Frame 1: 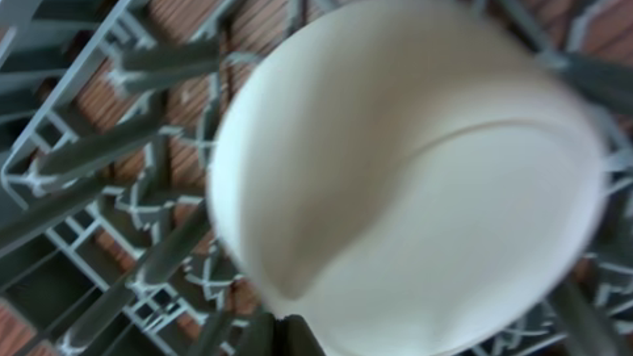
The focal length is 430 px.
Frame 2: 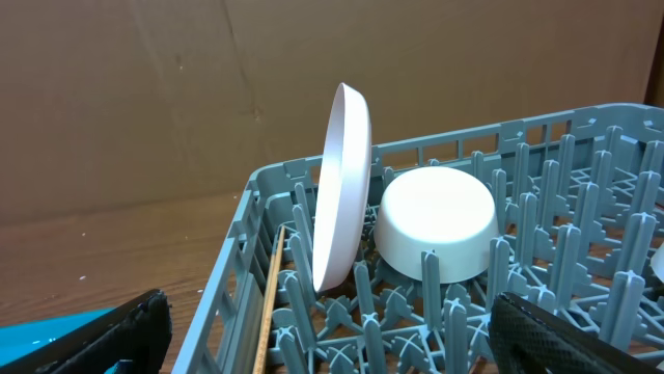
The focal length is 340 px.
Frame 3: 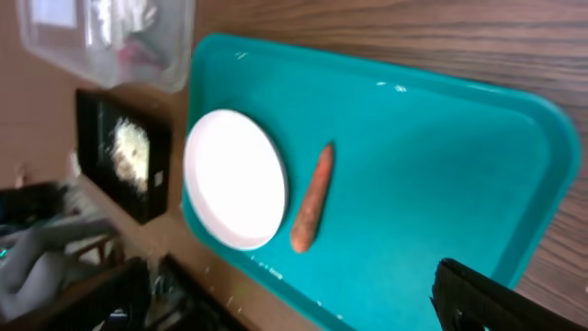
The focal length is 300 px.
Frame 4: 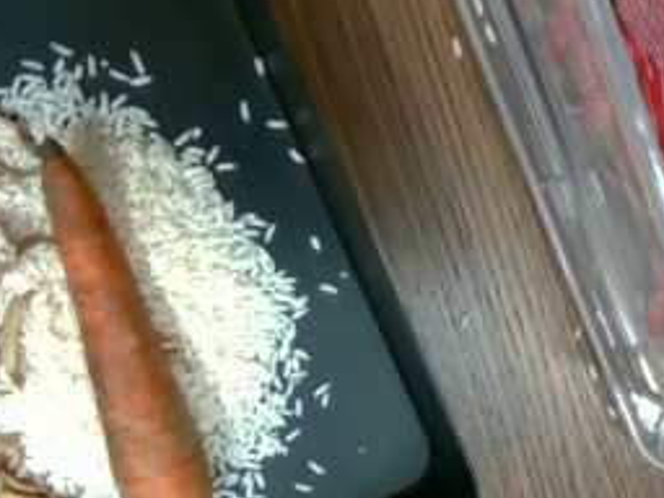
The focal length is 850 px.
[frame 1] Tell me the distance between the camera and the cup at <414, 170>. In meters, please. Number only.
0.104
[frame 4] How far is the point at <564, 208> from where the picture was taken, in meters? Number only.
0.277
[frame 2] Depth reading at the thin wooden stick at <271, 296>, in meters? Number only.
0.326
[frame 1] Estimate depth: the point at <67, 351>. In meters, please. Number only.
0.163
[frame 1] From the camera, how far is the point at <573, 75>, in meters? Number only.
0.159
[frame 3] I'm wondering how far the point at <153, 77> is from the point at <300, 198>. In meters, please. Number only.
0.319
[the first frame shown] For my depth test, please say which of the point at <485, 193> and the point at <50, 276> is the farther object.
point at <50, 276>
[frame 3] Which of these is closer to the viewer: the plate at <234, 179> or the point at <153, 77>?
plate at <234, 179>
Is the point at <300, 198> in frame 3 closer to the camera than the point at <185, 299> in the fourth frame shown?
Nope
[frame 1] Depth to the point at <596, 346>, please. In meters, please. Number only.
0.132
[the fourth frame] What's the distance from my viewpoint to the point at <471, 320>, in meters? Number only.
0.286
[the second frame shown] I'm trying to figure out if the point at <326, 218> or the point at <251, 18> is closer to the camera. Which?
point at <326, 218>
